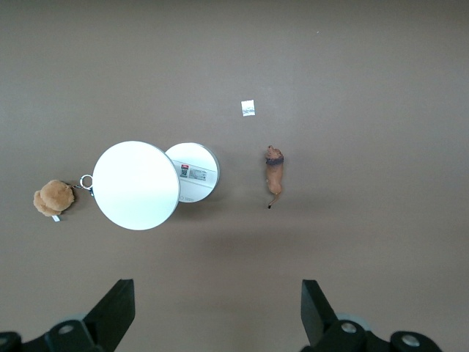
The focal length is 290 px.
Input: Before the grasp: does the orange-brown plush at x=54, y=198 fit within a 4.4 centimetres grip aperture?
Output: No.
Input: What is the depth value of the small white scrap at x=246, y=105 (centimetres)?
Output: 56.3 centimetres.
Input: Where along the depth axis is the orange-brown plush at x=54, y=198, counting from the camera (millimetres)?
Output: 569 millimetres.
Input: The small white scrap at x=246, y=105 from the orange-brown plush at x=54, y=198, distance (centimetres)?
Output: 42.9 centimetres.
